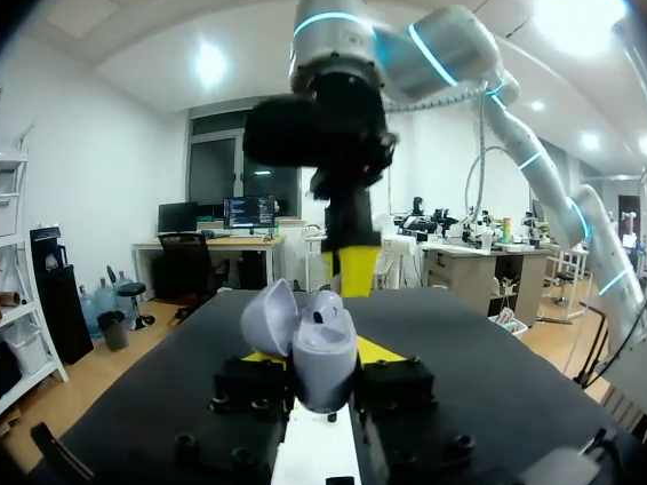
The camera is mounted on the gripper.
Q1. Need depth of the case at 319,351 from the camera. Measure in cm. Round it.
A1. 9 cm

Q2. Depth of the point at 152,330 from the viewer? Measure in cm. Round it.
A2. 168 cm

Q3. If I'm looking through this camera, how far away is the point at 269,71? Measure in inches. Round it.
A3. 80 in

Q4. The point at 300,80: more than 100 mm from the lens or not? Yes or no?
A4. Yes

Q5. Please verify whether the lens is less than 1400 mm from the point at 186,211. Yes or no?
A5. No

